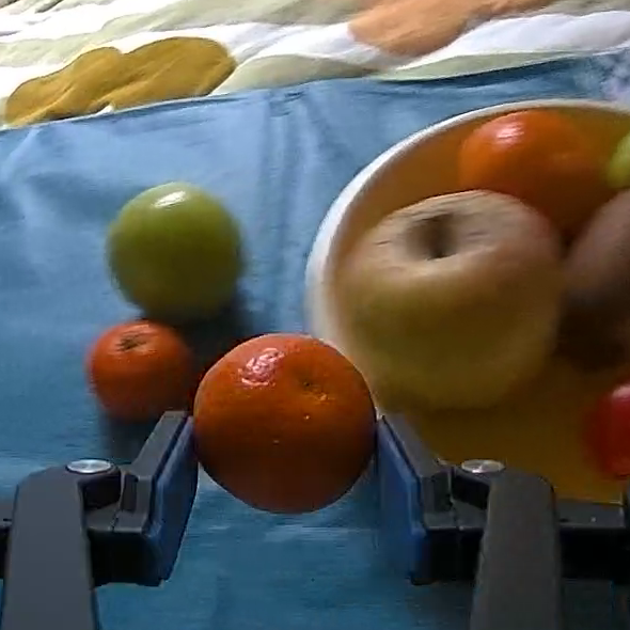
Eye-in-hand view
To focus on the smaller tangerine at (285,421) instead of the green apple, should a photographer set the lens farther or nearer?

Nearer.

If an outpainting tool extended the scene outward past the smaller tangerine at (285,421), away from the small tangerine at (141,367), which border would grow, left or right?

Right.

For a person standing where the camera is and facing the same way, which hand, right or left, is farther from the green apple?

Right.

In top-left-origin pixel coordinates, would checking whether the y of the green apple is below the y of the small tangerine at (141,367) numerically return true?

Yes.

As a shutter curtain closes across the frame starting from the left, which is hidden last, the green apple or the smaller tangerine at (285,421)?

The smaller tangerine.

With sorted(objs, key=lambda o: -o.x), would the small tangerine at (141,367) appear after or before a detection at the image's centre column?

After.

